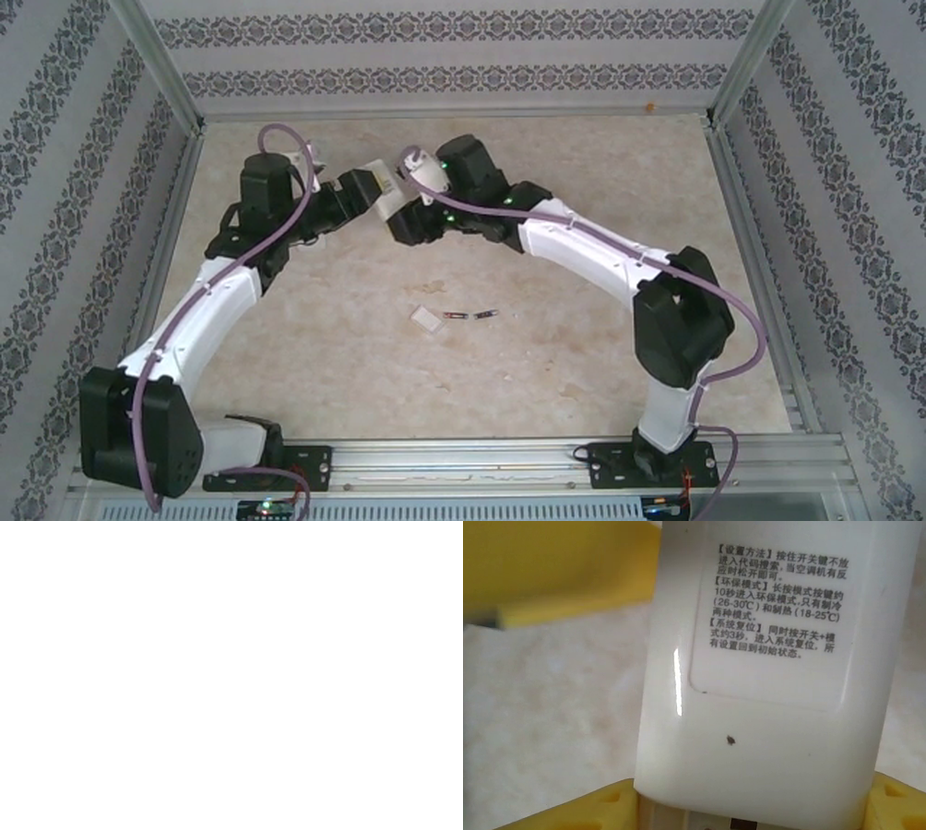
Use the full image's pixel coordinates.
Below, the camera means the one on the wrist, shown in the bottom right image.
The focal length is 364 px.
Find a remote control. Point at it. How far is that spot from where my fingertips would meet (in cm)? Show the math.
Where the fingertips would meet: at (741, 798), depth ≈ 9.3 cm
Remote control: at (775, 621), depth ≈ 7.2 cm
Forward = object depth − fingertip depth = 7.2 − 9.3 = -2.1 cm
Right of the fingertips ≈ 0.7 cm
Down from the fingertips ≈ -4.3 cm
Distance = √(forward² + right² + down²) = √((-2.1)² + 0.7² + (-4.3)²) = 4.8 cm
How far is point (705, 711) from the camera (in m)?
0.075
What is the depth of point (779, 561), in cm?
7.0
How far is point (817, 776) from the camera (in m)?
0.074
